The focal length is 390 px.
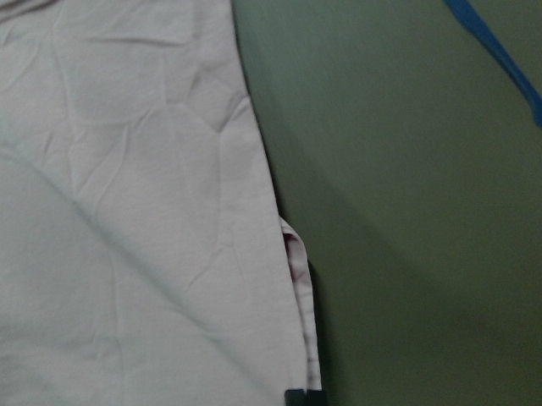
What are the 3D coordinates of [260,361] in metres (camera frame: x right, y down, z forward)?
(-0.006, 0.084, 0.205)

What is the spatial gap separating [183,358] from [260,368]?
0.05m

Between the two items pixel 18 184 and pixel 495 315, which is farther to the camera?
pixel 18 184

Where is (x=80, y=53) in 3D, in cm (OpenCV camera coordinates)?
(-11.7, -9.1, 23.9)

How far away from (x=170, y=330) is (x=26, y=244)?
0.350ft

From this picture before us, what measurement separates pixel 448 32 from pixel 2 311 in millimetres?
309

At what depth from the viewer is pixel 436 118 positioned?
20.7 cm

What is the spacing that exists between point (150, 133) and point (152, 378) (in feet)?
0.47

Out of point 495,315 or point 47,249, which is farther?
point 47,249

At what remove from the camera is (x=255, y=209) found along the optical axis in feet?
0.72

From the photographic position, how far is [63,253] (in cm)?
23.9

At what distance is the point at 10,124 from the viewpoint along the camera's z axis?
24.6cm

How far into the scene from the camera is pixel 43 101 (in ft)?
0.79

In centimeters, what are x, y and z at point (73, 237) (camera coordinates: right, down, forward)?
(-12.1, 2.2, 23.8)

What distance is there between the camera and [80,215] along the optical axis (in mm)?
236

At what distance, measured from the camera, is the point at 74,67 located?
24.0 centimetres

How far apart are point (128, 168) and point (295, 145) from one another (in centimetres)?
10.0

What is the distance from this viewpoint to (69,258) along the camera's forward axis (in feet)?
0.78

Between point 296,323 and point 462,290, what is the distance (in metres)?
0.09

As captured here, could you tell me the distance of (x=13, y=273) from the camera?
0.24 metres
